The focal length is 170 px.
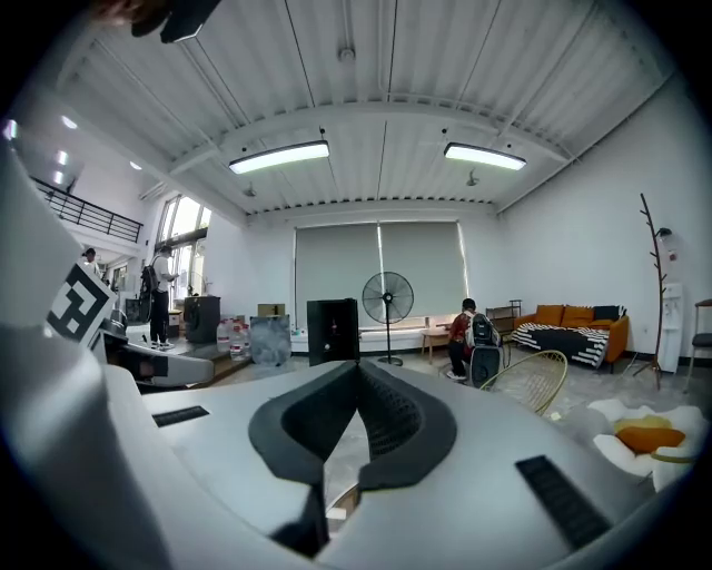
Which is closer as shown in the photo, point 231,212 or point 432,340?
point 432,340

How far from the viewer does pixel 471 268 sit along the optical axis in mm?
2850

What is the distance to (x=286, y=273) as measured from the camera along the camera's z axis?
3076 millimetres

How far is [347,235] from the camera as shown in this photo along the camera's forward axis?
10.621 ft

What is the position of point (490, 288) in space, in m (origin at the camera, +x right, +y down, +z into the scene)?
(2.556, 0.213, 2.732)

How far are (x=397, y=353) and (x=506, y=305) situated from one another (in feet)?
7.740

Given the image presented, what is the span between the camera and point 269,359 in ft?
7.709

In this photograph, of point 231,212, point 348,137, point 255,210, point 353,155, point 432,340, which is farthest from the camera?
point 255,210

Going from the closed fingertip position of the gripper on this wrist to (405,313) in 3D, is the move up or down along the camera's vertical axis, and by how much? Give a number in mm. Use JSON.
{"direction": "down", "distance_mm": 467}

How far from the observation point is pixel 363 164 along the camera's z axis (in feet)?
6.839

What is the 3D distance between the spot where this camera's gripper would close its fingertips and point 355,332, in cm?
172.7

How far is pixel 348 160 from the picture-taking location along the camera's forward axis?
2008 mm

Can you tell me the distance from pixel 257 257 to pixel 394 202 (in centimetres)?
292.6

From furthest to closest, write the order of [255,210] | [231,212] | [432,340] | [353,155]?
[255,210] → [231,212] → [432,340] → [353,155]

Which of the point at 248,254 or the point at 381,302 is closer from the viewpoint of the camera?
the point at 381,302

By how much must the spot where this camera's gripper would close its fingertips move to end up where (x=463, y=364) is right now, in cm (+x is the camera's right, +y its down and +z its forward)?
(122.1, 94.3, 150.0)

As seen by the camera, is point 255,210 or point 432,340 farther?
point 255,210

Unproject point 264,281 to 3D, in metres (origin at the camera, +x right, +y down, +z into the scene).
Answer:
(-1.846, 0.064, 3.064)

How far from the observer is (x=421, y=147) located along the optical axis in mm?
1730

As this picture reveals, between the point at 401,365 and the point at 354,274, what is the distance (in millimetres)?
1768

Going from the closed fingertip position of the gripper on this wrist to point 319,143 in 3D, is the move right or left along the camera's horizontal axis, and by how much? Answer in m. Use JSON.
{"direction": "left", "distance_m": 0.357}

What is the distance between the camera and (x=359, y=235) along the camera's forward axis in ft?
10.569

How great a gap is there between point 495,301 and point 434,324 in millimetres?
1320

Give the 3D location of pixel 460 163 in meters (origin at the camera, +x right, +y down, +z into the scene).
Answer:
(1.471, -1.647, 1.901)

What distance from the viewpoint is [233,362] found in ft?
6.713

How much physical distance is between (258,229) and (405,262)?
10.135 ft

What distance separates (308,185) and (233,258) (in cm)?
228.6
